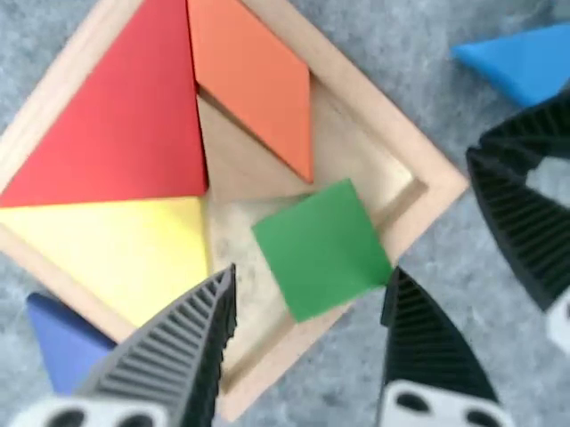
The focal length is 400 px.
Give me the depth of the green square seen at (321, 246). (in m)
~0.129 meters.

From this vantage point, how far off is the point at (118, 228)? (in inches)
~5.3 inches.

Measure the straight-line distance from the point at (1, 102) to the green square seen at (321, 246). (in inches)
~4.5 inches.

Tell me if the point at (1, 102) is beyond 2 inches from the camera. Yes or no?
Yes.

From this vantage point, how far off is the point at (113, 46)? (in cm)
~11.8 centimeters.

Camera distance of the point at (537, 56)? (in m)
~0.121 meters.

